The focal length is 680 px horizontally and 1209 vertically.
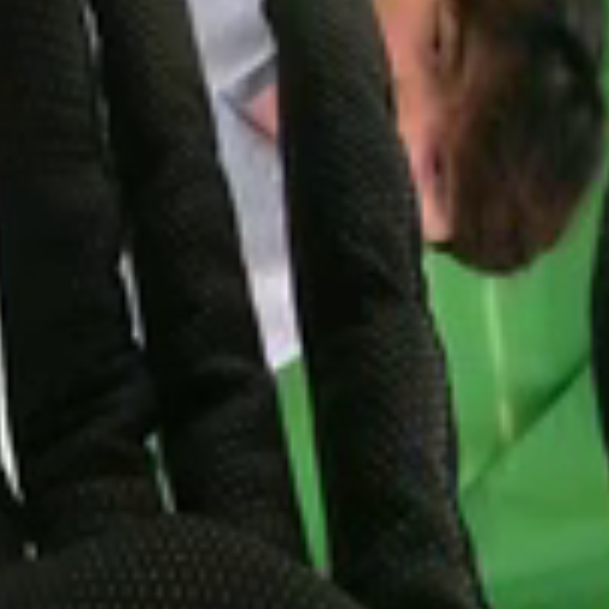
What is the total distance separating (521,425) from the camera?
1.77 m

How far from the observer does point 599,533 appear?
1791mm

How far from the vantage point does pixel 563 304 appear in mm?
1753

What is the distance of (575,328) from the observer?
5.767 feet
